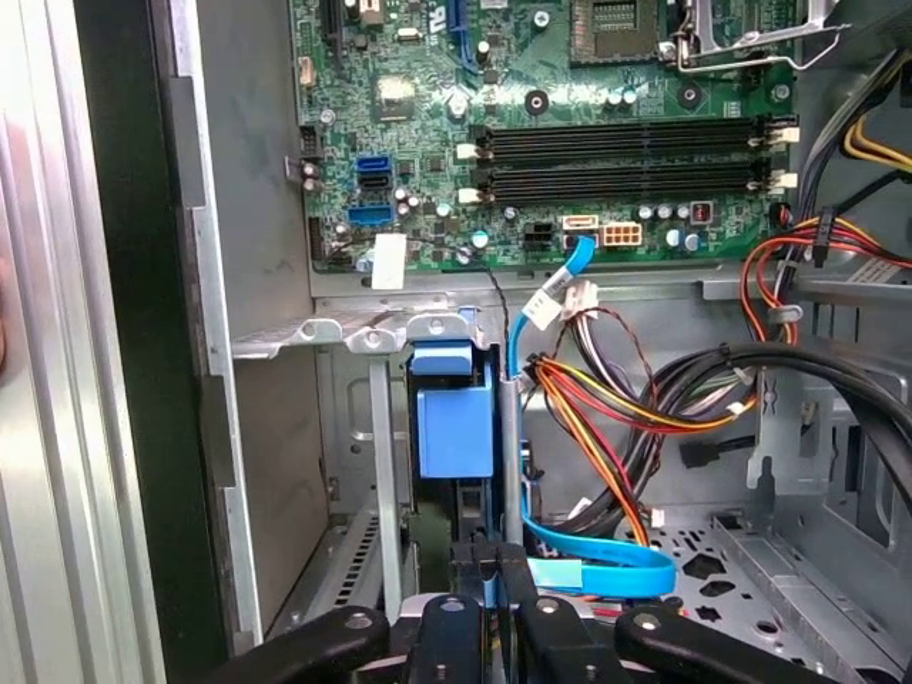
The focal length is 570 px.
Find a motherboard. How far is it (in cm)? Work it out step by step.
Location: (495, 131)
Edge pixels: (301, 136), (794, 136)
Span in pixels = 794 − 301 = 493 px
True span ≈ 23.5 cm
Distance from the camera = focal length × true span / span in pixels = 570 × 23.5 / 493 = 27.2 cm
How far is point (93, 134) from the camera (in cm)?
13.7
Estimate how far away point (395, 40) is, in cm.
27.8
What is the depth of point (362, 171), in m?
0.281
